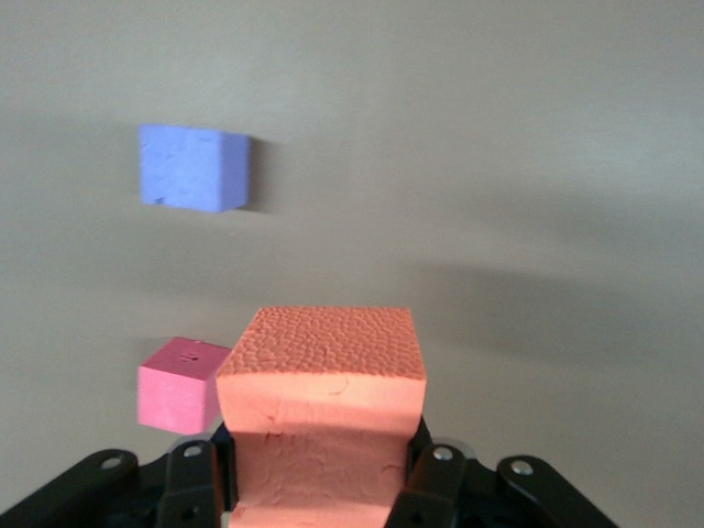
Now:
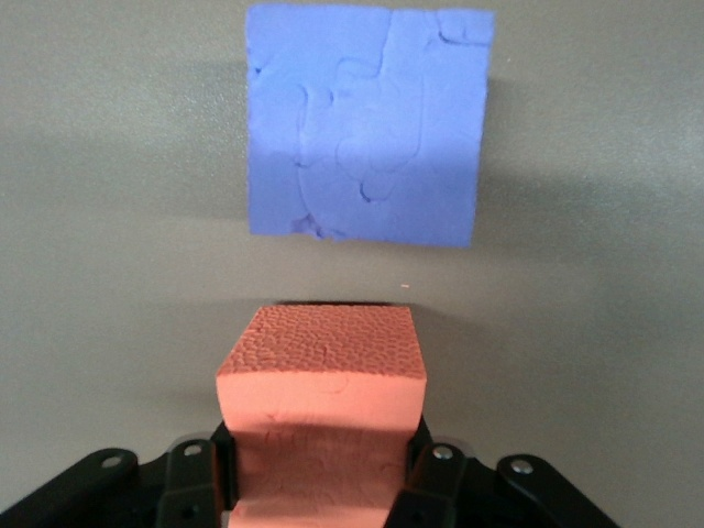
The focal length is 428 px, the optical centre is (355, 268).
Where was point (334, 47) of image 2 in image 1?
[168, 138]
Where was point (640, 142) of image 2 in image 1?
[333, 171]
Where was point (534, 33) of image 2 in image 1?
[282, 120]
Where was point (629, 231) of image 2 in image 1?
[333, 213]
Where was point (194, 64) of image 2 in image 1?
[137, 125]
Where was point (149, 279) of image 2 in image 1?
[117, 222]
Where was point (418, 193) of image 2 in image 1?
[199, 190]
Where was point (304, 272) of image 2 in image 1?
[187, 223]
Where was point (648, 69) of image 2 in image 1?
[333, 139]
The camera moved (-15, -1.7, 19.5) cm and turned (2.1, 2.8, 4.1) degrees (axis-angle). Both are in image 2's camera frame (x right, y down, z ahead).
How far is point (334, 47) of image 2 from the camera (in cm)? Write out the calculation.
Match in image 1: (168, 138)
Lens distortion: small
With the camera's turn undone = (168, 138) rotated by (-2.1, -2.8, -4.1) degrees = (136, 167)
Disparity in x = 136 − 334 = -198 px
Pixels from centre = 136 − 355 = -219 px
Depth = (focal length × move right − pixels from centre × move ahead) ÷ disparity = (428 × (-15) − (-219) × 19.5) ÷ (-198) = (-6420 − (-4270.5)) ÷ (-198) = -2149.5 ÷ (-198) = 10.9 cm
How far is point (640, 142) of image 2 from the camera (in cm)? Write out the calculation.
Match in image 1: (333, 171)
Lens distortion: small
With the camera's turn undone = (333, 171) rotated by (-2.1, -2.8, -4.1) degrees = (306, 190)
Disparity in x = 306 − 640 = -334 px
Pixels from centre = 306 − 355 = -49 px
Depth = (focal length × move right − pixels from centre × move ahead) ÷ disparity = (428 × (-15) − (-49) × 19.5) ÷ (-334) = (-6420 − (-955.5)) ÷ (-334) = -5464.5 ÷ (-334) = 16.4 cm
